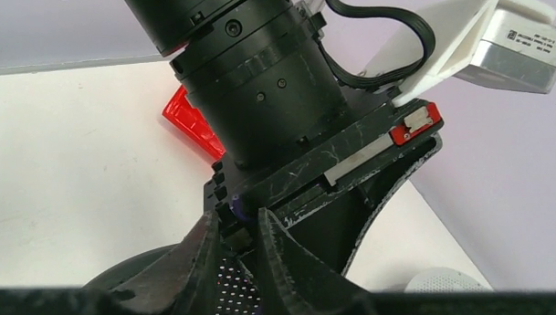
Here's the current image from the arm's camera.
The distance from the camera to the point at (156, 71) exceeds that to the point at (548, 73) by 43.8cm.
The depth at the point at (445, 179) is 68.8cm.
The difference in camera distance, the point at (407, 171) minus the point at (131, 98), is -38.2cm.
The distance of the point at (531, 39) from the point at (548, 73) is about 1.5cm.
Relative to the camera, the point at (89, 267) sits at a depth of 39.0cm.
